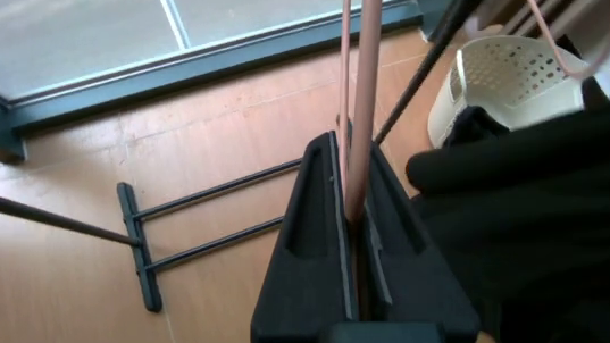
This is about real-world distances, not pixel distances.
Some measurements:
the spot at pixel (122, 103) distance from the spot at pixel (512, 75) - 1.352 m
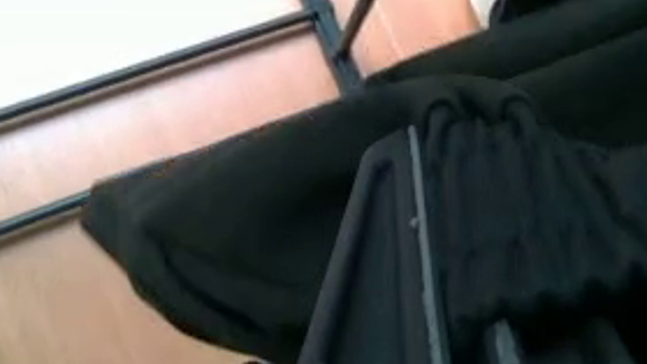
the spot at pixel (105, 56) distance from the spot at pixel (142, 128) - 0.133 m
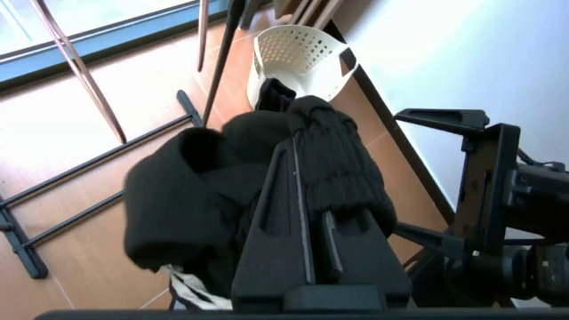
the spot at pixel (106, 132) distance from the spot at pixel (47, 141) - 0.201 m
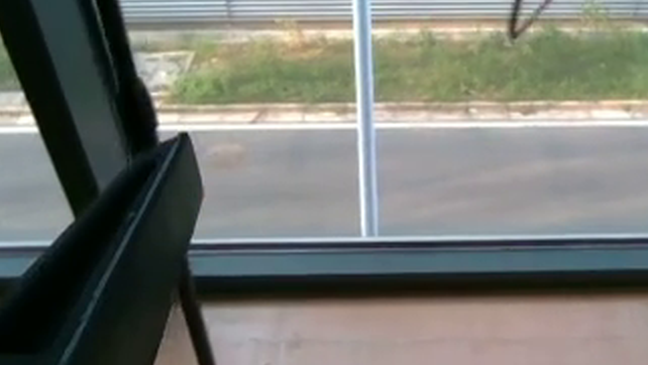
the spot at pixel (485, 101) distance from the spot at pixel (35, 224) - 1.121 m
